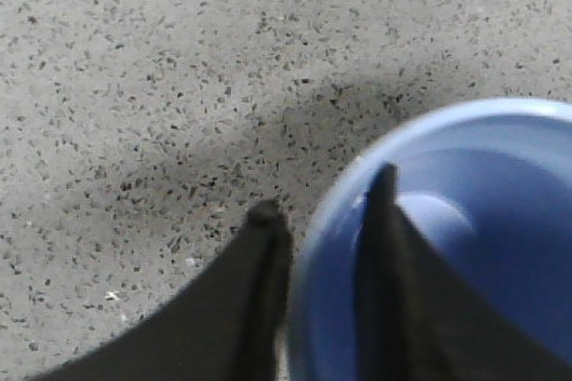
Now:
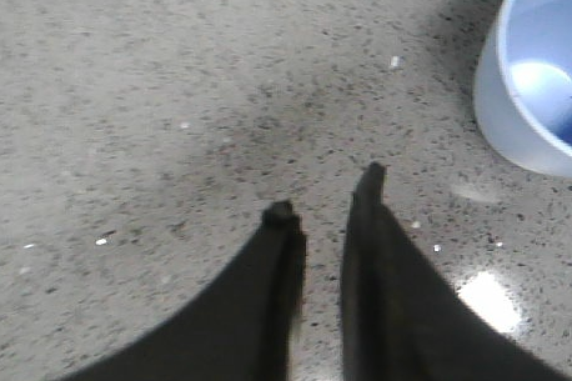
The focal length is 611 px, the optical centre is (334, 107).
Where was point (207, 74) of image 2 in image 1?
out of view
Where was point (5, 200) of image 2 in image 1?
out of view
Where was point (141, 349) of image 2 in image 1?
on the gripper
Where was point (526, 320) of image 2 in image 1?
out of view
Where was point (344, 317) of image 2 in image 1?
on the gripper
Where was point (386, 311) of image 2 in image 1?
on the gripper
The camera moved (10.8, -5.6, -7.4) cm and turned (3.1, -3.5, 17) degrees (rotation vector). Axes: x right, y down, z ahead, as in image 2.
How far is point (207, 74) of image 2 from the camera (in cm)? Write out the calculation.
Same point in image 1: out of view, so can't triangulate
Estimated depth ≈ 30.4 cm
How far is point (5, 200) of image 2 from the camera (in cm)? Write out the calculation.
Same point in image 1: out of view, so can't triangulate
Estimated depth ≈ 29.5 cm
